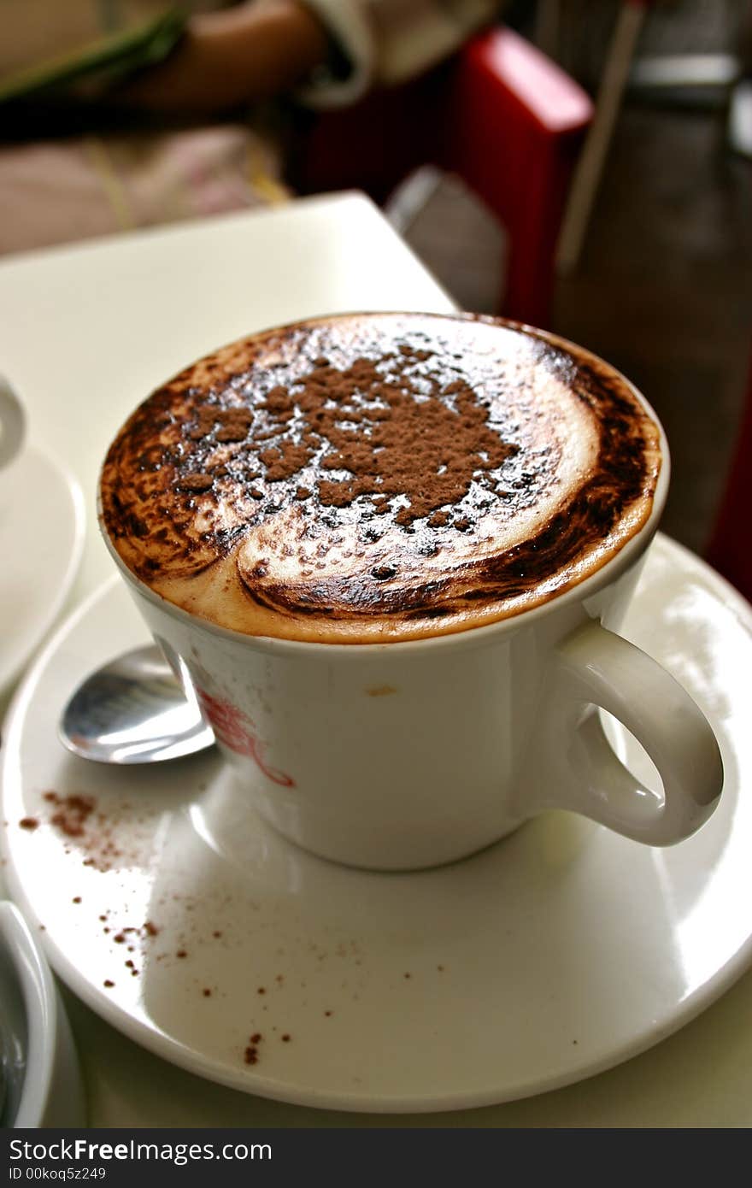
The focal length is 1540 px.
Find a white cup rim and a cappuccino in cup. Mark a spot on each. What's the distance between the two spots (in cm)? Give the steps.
White cup rim: at (463, 633), depth: about 24.7 cm
Cappuccino in cup: at (408, 579), depth: about 26.0 cm
Difference across the image: about 1.2 cm
Depth difference = 26.0 - 24.7 = 1.3 cm
Total distance = sqrt(difference across the image^2 + depth difference^2) = sqrt(1.2^2 + 1.3^2) = 1.8 cm
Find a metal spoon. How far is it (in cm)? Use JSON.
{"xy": [133, 713], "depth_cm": 32.6}
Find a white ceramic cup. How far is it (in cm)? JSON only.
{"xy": [451, 727], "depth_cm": 26.1}
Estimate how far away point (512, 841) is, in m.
0.298
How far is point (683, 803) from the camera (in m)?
0.253
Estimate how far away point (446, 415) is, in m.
0.294
